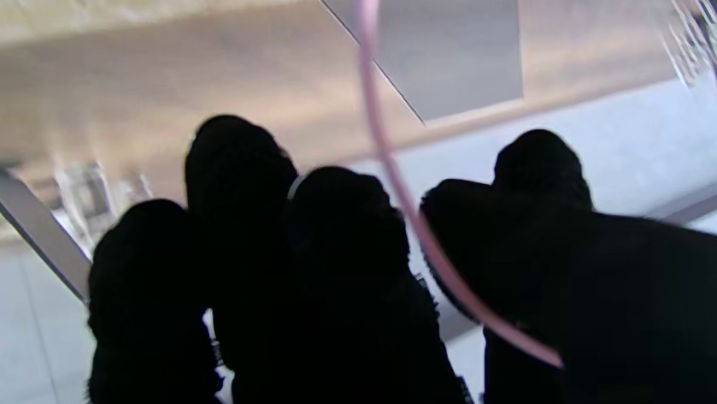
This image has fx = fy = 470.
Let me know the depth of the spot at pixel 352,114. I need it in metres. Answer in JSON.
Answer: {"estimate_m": 0.409}
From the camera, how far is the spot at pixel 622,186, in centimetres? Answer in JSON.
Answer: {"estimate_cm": 49.2}
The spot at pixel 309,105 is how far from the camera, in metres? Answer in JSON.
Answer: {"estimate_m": 0.398}
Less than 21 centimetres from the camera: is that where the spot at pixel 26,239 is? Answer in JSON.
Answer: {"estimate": false}
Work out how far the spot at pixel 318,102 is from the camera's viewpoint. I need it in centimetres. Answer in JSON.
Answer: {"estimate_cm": 40.1}
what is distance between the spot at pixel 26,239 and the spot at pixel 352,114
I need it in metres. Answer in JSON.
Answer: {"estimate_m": 0.250}
